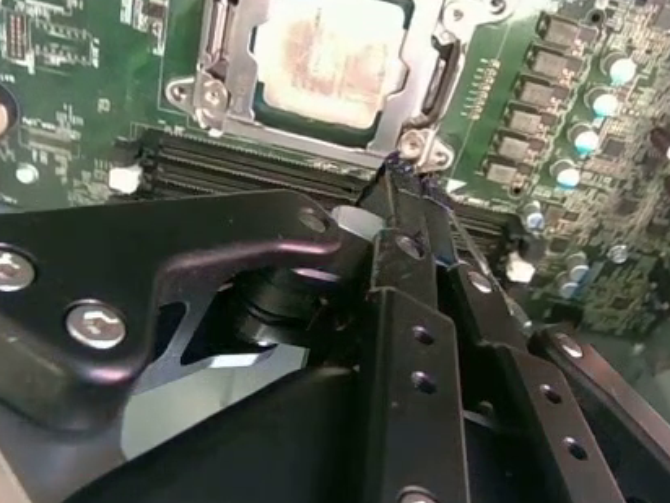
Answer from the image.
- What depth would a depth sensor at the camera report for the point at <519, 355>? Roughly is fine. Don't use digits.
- Ten centimetres
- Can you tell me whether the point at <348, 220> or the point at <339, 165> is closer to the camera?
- The point at <348, 220>
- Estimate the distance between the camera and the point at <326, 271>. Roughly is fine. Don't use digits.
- Eleven centimetres
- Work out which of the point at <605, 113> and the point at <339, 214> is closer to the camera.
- The point at <339, 214>
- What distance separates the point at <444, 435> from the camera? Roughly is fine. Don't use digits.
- Seven centimetres
